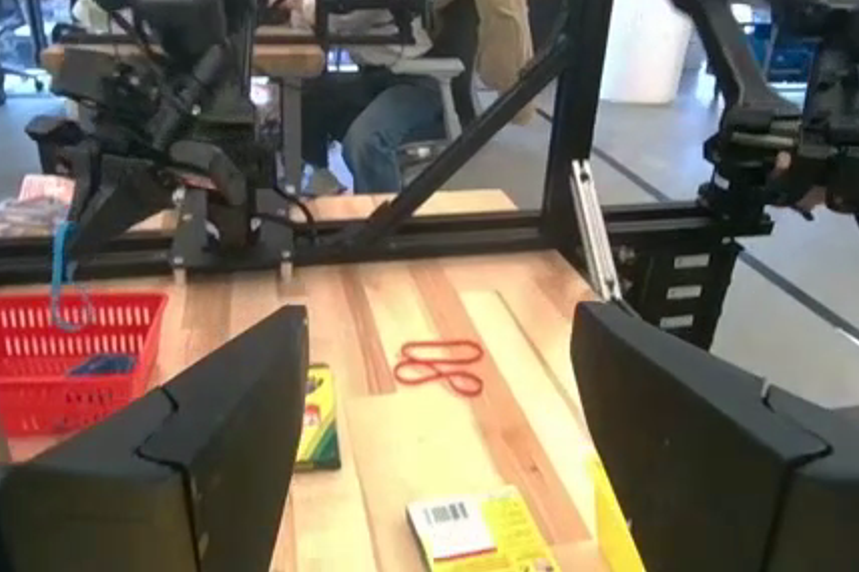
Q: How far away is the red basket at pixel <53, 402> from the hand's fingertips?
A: I'd put it at 0.417 metres.
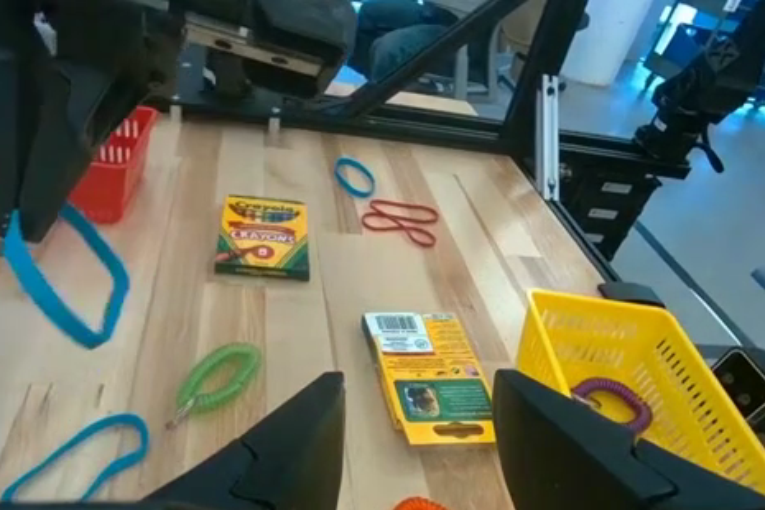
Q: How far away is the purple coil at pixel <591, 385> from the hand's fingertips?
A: I'd put it at 0.303 metres.
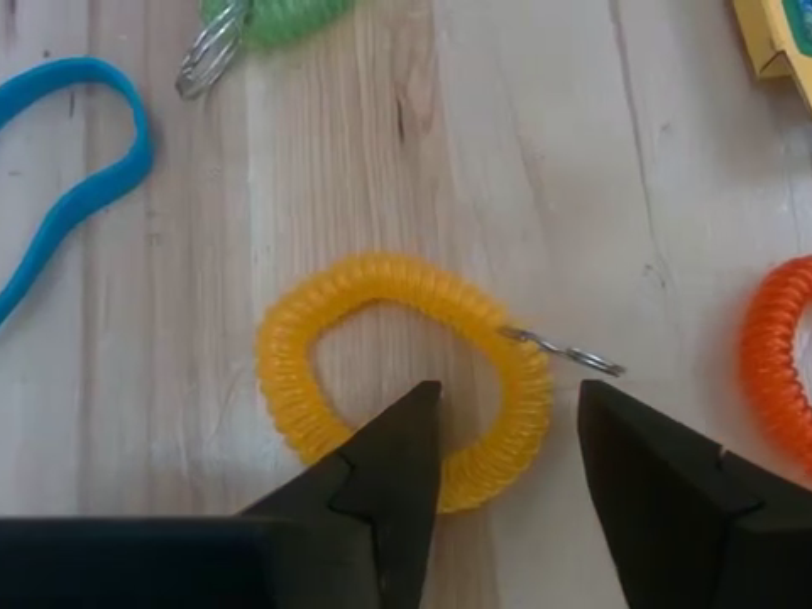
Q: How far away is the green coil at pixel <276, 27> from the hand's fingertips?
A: I'd put it at 0.099 metres.
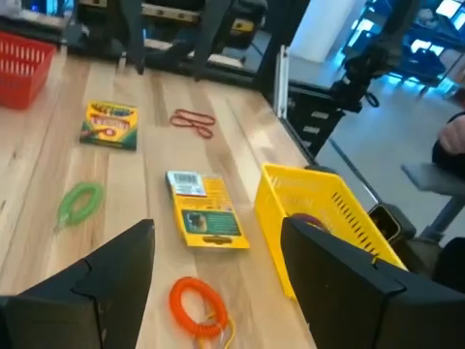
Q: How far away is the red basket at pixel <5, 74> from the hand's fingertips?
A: I'd put it at 0.382 metres.
